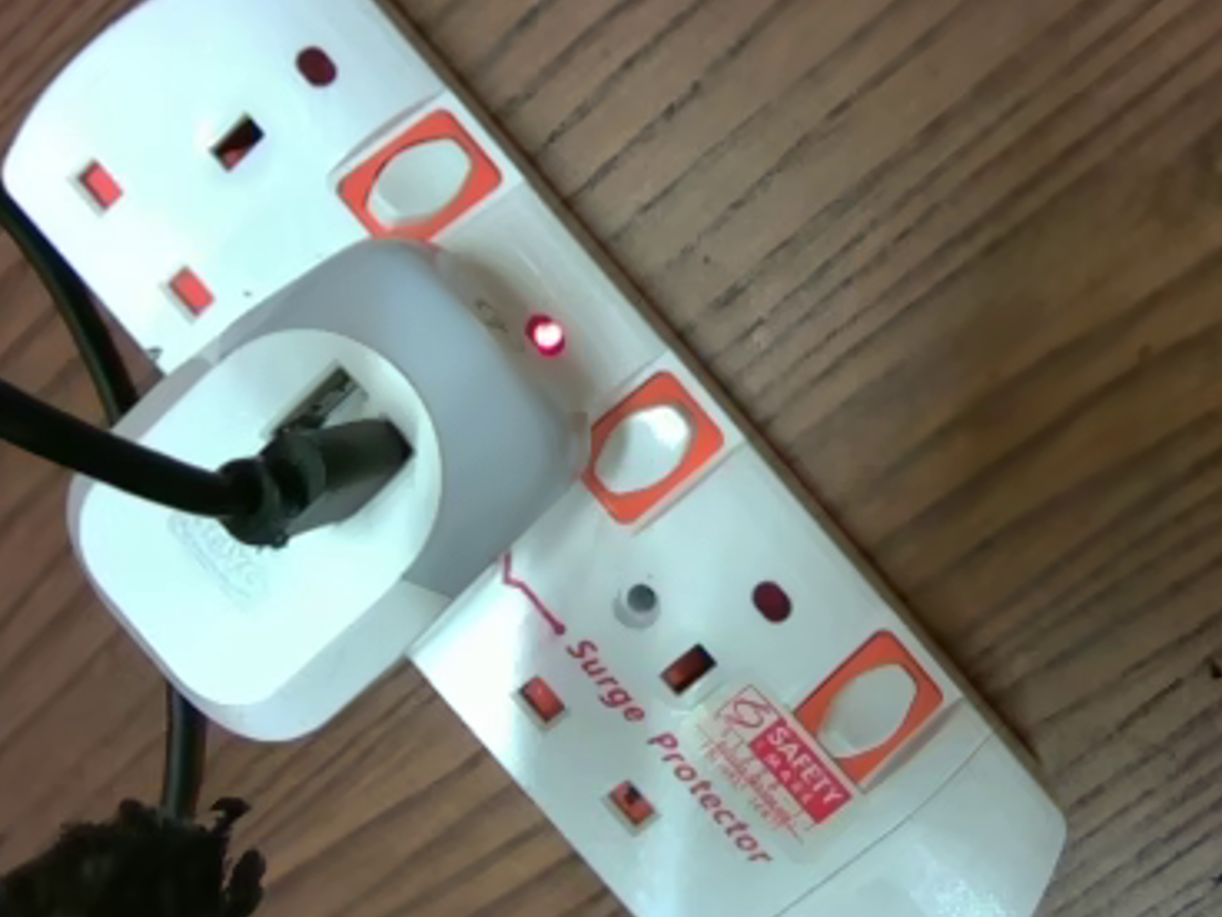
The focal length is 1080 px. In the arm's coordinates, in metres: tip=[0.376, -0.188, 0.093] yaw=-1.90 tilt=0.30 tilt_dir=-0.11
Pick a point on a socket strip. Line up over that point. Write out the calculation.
Socket strip: at (752, 709)
Going straight down, the gripper lands at: (775, 632)
Error right in the image ≈ -0.003 m
Error up in the image ≈ -0.012 m
Image right, in the arm's axes = (cos(yaw), sin(yaw)) = (cos(-1.90), sin(-1.90)) = (-0.323, -0.946)
Image up, in the arm's axes = (-sin(yaw), cos(yaw)) = (0.946, -0.323)
Move = error right * image right + error up * image up = -0.003 * (-0.323, -0.946) + (-0.012) * (0.946, -0.323) = (-0.010, 0.007) m
New position = tip + move = (0.376, -0.188) + (-0.010, 0.007) = (0.366, -0.181) m
Length of the move = sqrt((-0.010)^2 + 0.007^2) = 0.012 m
Already lined up (within 0.02 m)? 0.012 < 0.02, so yes
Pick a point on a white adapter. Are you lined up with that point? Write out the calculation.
White adapter: at (287, 629)
Going straight down, the gripper lands at: (775, 632)
Error right in the image ≈ -0.063 m
Error up in the image ≈ 0.008 m
Image right, in the arm's axes = (cos(yaw), sin(yaw)) = (cos(-1.90), sin(-1.90)) = (-0.323, -0.946)
Image up, in the arm's axes = (-sin(yaw), cos(yaw)) = (0.946, -0.323)
Move = error right * image right + error up * image up = -0.063 * (-0.323, -0.946) + 0.008 * (0.946, -0.323) = (0.028, 0.057) m
New position = tip + move = (0.376, -0.188) + (0.028, 0.057) = (0.404, -0.131) m
Length of the move = sqrt(0.028^2 + 0.057^2) = 0.064 m
Lined up (within 0.02 m)? 0.064 >= 0.02, so no
